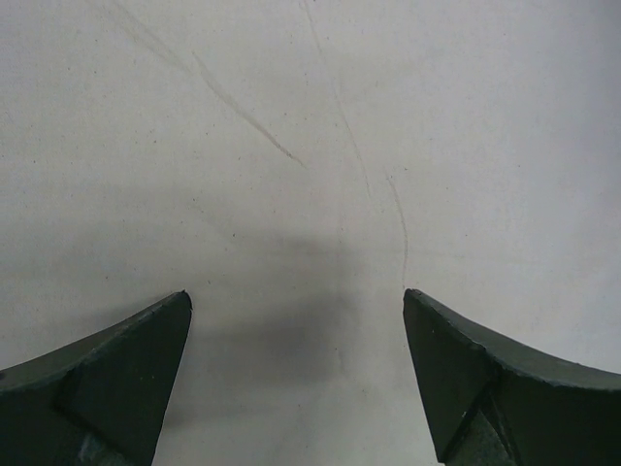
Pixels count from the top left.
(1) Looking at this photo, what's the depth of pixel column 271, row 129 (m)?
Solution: 0.162
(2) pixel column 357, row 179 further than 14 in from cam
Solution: No.
